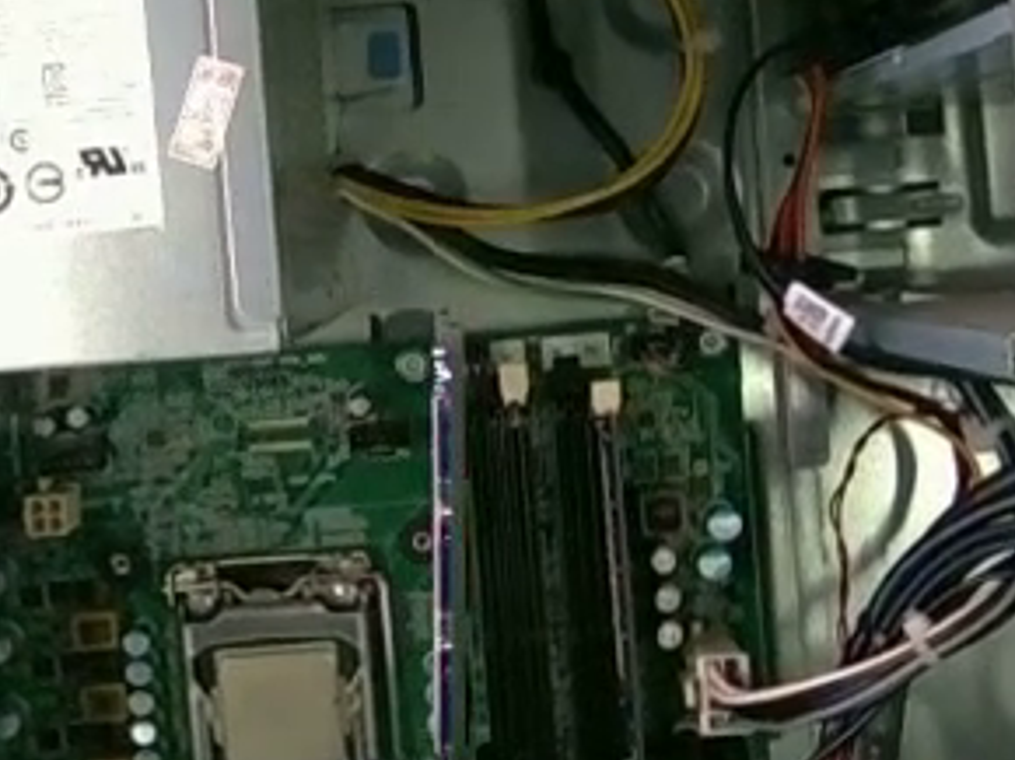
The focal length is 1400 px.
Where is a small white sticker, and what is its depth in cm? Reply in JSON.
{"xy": [211, 99], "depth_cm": 19.8}
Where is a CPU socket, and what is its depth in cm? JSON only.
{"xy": [288, 635], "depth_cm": 33.6}
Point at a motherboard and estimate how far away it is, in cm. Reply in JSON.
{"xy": [124, 600], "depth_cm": 34.2}
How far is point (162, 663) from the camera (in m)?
0.341
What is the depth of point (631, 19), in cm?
34.4
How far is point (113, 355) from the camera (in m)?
0.200
